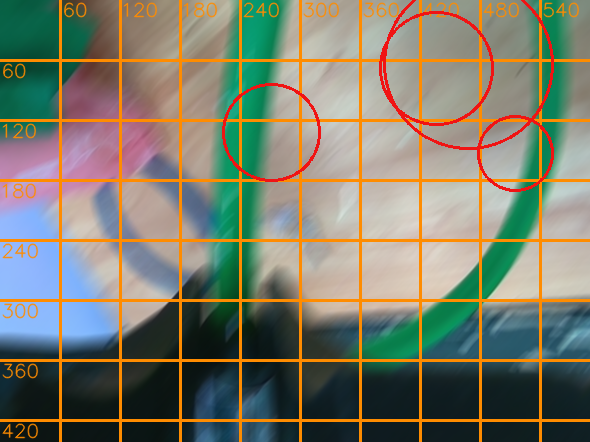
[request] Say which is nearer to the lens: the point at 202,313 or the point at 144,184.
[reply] The point at 202,313 sits closer.
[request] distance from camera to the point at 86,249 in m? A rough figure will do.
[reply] It's about 0.71 m away.
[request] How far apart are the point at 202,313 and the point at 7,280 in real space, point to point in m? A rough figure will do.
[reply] About 0.74 m.
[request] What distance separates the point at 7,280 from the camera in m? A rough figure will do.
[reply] 0.71 m, roughly.
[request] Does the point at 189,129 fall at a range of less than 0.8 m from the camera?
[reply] yes
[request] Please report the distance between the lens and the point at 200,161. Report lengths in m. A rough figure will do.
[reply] Close to 0.45 m.
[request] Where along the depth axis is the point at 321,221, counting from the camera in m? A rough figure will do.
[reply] 0.40 m, roughly.
